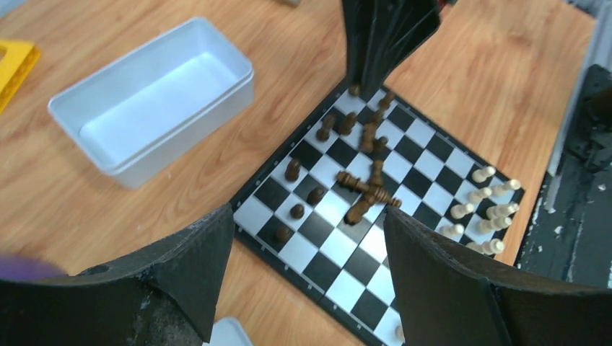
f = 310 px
(1) Left or right of the claw is the board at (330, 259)?
Solution: Going by the photo, right.
(2) Sideways distance, fingertips to the yellow toy brick (cm)?
Solution: It comes to 33.5 centimetres to the left.
(3) Determine the axial distance between the fingertips and the yellow toy brick. I need it in cm.
Solution: 25.3 centimetres along the approach axis.
(4) Robot self-check: advance 3.6 centimetres in gripper direction; still short of the board?
Solution: Yes.
